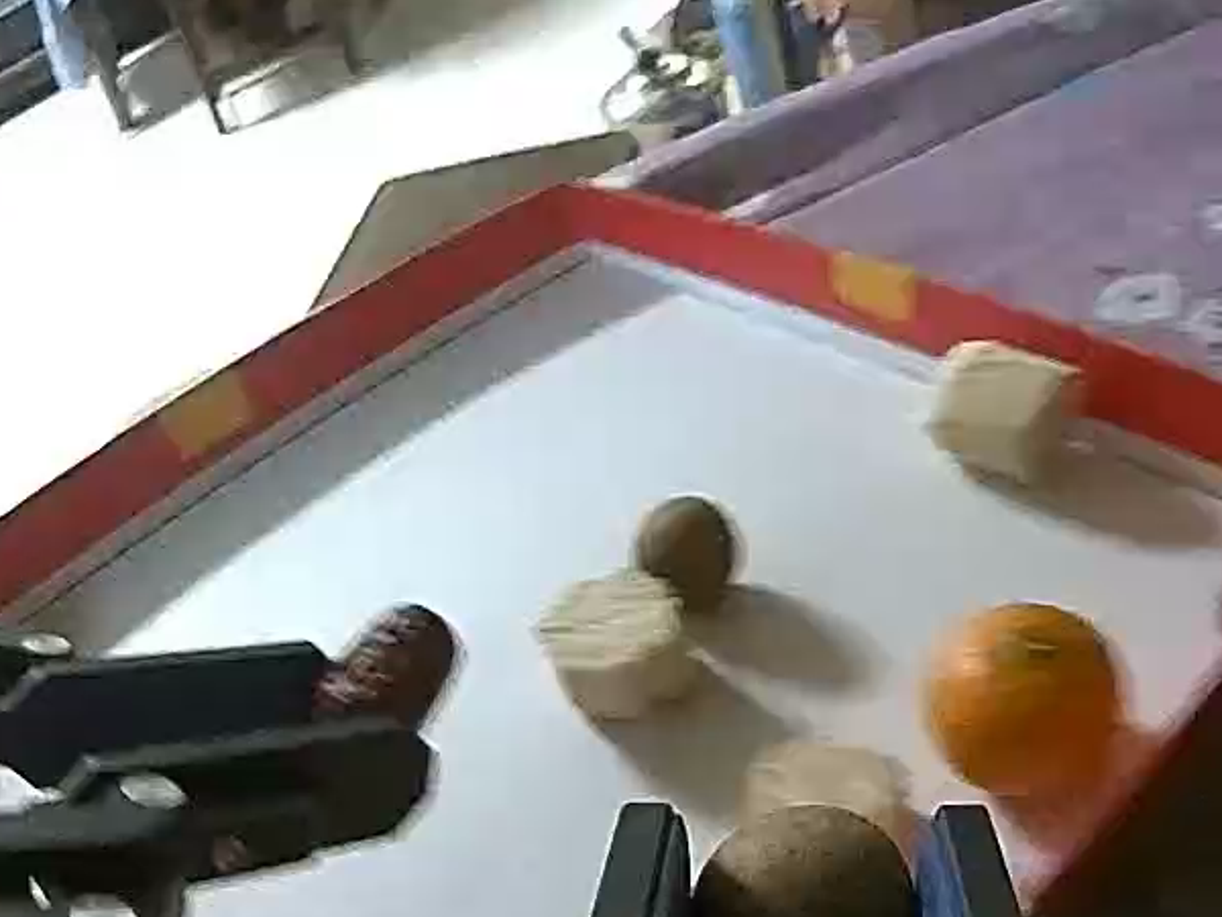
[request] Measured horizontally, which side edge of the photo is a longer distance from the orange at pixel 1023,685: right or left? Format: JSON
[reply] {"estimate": "left"}
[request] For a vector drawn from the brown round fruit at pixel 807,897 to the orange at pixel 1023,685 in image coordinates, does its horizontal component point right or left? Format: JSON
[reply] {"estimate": "right"}
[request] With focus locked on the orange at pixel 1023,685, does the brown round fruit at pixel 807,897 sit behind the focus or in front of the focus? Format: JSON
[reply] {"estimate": "in front of the focus"}
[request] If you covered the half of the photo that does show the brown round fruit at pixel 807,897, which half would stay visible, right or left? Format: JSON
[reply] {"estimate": "left"}
